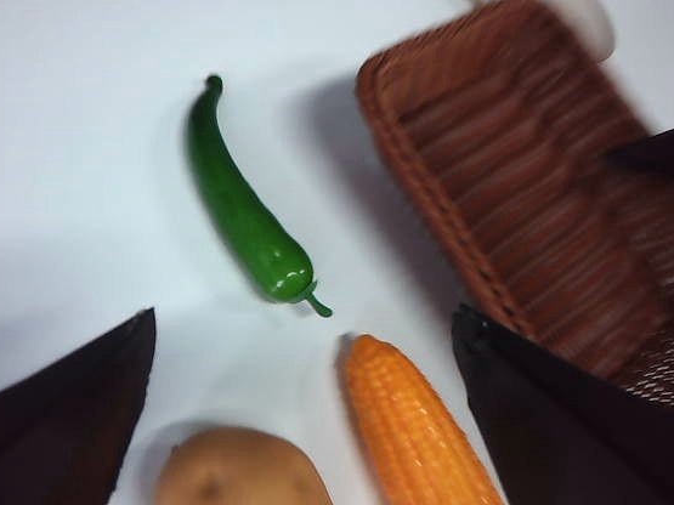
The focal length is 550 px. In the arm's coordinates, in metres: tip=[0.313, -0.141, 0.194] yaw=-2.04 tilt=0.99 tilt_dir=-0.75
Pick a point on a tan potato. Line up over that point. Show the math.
Tan potato: at (225, 465)
Where the gripper would land: (162, 450)
Error right in the image ≈ 0.013 m
Error up in the image ≈ -0.015 m
Image right, in the arm's axes = (cos(yaw), sin(yaw)) = (cos(-2.04), sin(-2.04)) = (-0.452, -0.892)
Image up, in the arm's axes = (-sin(yaw), cos(yaw)) = (0.892, -0.452)
Move = error right * image right + error up * image up = 0.013 * (-0.452, -0.892) + (-0.015) * (0.892, -0.452) = (-0.019, -0.005) m
New position = tip + move = (0.313, -0.141) + (-0.019, -0.005) = (0.294, -0.146) m
Distance to move = sqrt((-0.019)^2 + (-0.005)^2) = 0.01965 m
Lined up before moving (within 0.02 m)? 0.01965 < 0.02, so yes
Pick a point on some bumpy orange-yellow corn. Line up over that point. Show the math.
Bumpy orange-yellow corn: at (424, 459)
Where the gripper would land: (162, 450)
Error right in the image ≈ 0.111 m
Error up in the image ≈ -0.005 m
Image right, in the arm's axes = (cos(yaw), sin(yaw)) = (cos(-2.04), sin(-2.04)) = (-0.452, -0.892)
Image up, in the arm's axes = (-sin(yaw), cos(yaw)) = (0.892, -0.452)
Move = error right * image right + error up * image up = 0.111 * (-0.452, -0.892) + (-0.005) * (0.892, -0.452) = (-0.055, -0.097) m
New position = tip + move = (0.313, -0.141) + (-0.055, -0.097) = (0.258, -0.238) m
Distance to move = sqrt((-0.055)^2 + (-0.097)^2) = 0.112 m
Lined up before moving (within 0.02 m)? 0.112 >= 0.02, so no
